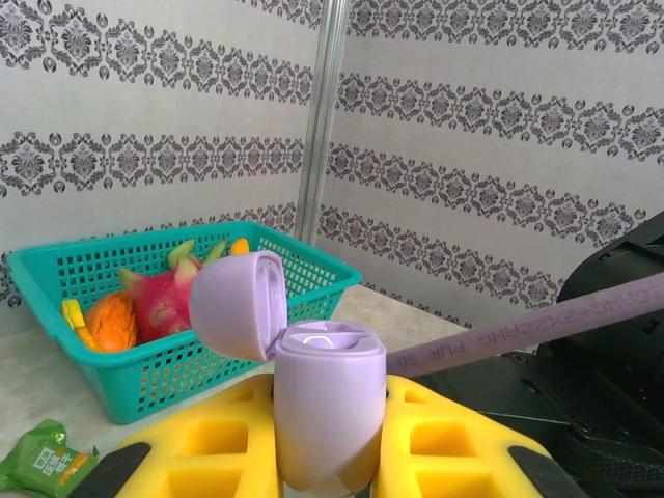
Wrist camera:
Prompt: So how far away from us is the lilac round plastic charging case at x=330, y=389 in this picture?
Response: 6.6 cm

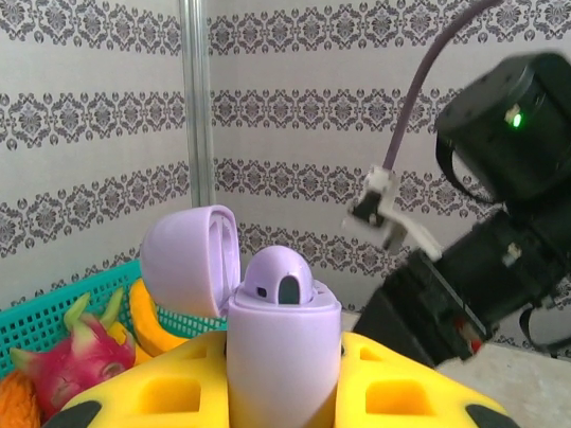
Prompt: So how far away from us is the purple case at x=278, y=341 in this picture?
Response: 6.6 cm

